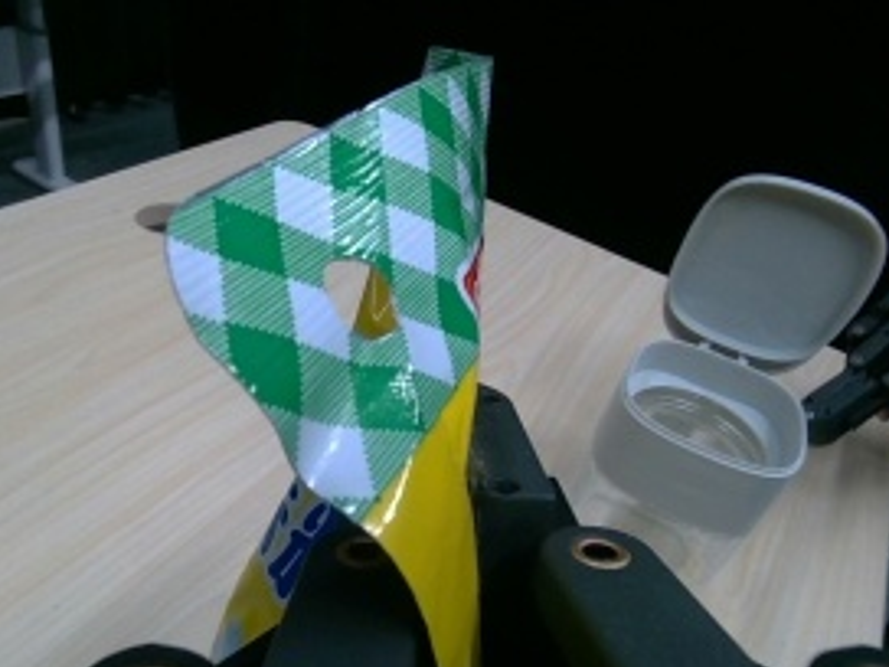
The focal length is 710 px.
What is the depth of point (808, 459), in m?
0.444
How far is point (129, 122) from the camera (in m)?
2.357
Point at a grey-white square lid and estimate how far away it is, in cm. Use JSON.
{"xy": [782, 250], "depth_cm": 30.3}
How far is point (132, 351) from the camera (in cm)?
41.8
